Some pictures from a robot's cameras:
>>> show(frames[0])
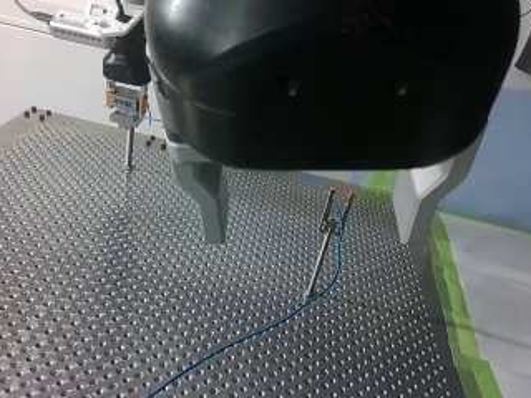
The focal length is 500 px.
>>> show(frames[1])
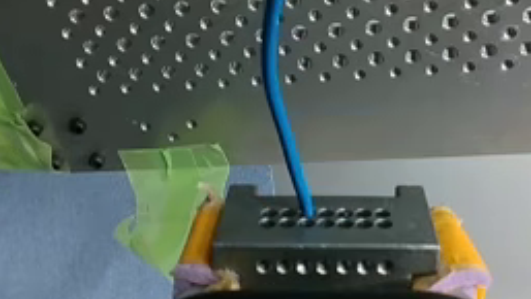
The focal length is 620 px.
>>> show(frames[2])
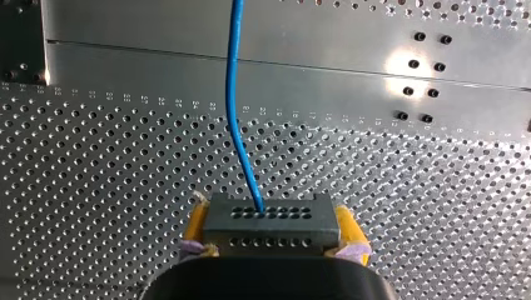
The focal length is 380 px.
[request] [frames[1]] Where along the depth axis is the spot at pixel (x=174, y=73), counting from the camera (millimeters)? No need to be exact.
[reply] Looking through the camera, the spot at pixel (x=174, y=73) is about 366 mm away.
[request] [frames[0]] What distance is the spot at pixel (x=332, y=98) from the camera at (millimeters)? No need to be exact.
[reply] From the lens, the spot at pixel (x=332, y=98) is about 101 mm away.
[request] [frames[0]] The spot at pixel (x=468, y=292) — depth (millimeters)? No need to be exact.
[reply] The distance from the camera to the spot at pixel (x=468, y=292) is 792 mm.
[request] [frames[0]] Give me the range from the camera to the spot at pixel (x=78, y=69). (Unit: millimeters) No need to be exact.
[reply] The spot at pixel (x=78, y=69) sits 1458 mm from the camera.
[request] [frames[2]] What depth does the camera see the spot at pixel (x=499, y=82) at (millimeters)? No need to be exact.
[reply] Seen from the camera, the spot at pixel (x=499, y=82) lies at a depth of 440 mm.
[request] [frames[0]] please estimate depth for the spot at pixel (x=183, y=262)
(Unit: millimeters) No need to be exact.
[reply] The spot at pixel (x=183, y=262) has a depth from the camera of 705 mm.
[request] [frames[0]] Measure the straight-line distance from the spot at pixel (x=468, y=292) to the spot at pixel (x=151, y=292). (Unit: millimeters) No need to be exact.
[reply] distance from the spot at pixel (x=468, y=292) to the spot at pixel (x=151, y=292) is roughly 492 mm
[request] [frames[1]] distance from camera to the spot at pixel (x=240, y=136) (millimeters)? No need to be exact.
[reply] The distance between the lens and the spot at pixel (x=240, y=136) is 393 mm.
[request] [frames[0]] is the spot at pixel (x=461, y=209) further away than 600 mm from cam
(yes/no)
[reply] yes
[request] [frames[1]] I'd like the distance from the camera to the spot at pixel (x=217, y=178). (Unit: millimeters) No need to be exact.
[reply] In camera coordinates, the spot at pixel (x=217, y=178) has a depth of 422 mm.
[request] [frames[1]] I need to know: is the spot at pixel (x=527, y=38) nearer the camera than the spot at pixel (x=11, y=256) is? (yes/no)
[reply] yes
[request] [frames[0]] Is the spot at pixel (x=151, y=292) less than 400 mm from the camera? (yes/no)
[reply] no
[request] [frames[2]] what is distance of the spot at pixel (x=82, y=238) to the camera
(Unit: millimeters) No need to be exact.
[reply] The spot at pixel (x=82, y=238) has a depth from the camera of 499 mm.
